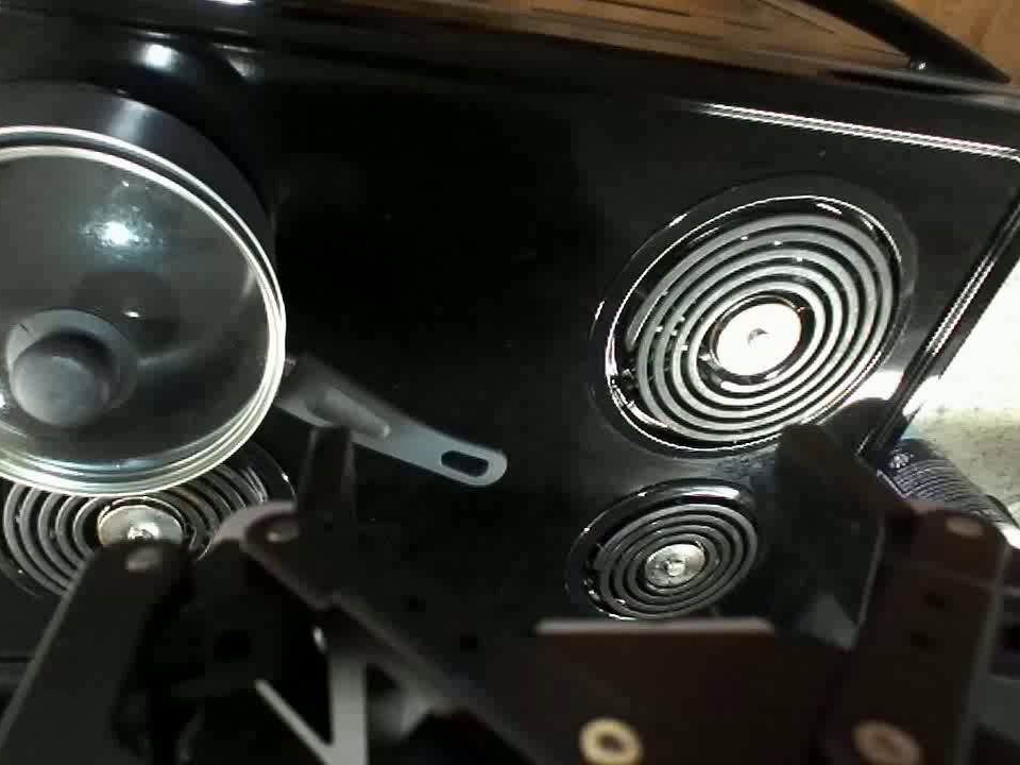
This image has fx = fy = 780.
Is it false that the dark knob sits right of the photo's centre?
yes
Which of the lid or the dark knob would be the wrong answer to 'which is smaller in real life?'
the lid
